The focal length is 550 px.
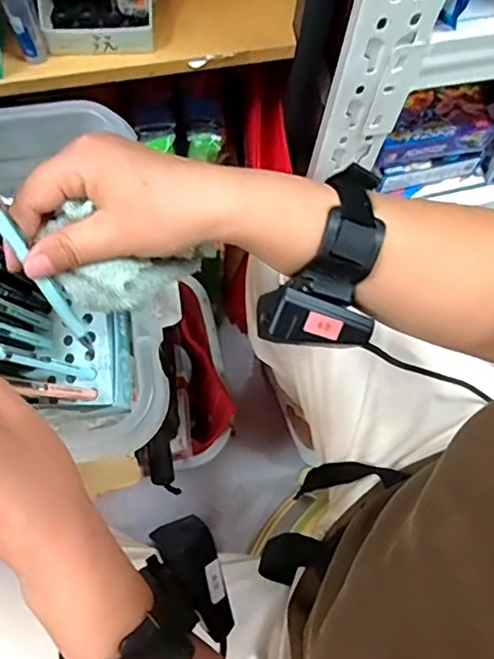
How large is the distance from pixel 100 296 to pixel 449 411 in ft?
1.118

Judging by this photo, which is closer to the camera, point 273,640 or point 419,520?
point 419,520

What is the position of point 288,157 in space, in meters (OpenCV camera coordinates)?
(0.051, -0.219, 0.761)

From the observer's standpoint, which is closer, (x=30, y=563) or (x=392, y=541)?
(x=30, y=563)

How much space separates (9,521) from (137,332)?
8.17 inches

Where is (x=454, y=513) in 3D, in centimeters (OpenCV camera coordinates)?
(10.1, 9.1, 26.7)

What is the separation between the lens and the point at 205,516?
0.903 meters

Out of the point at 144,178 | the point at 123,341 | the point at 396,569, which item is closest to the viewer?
the point at 396,569

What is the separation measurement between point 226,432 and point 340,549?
0.319 metres

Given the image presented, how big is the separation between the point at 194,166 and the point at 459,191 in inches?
24.00

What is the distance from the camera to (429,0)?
51.9cm

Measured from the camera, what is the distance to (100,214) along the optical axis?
304 millimetres

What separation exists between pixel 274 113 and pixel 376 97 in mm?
145

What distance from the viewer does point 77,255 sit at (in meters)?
0.312

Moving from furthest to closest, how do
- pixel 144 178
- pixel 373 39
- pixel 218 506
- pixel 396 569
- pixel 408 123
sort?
pixel 218 506, pixel 408 123, pixel 373 39, pixel 144 178, pixel 396 569

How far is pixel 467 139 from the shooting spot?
755 mm

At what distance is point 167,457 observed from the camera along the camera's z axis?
673 millimetres

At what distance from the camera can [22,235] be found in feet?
1.008

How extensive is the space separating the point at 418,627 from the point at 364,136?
55.2 centimetres

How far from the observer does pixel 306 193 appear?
0.327 meters

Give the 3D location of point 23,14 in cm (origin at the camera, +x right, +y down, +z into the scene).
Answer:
(-21.0, -29.0, 54.6)

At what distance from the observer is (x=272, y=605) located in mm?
480
